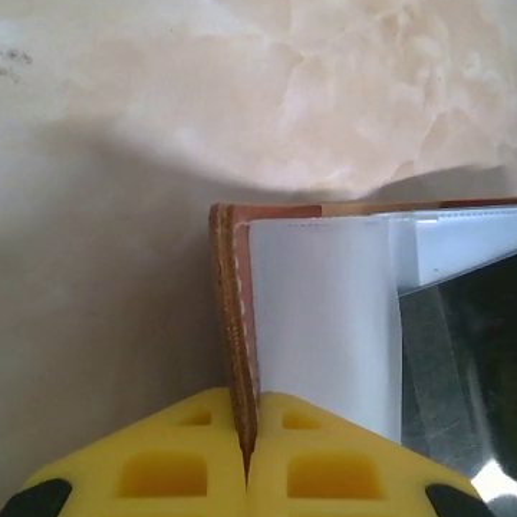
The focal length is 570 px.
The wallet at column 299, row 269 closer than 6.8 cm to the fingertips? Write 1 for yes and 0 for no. 1
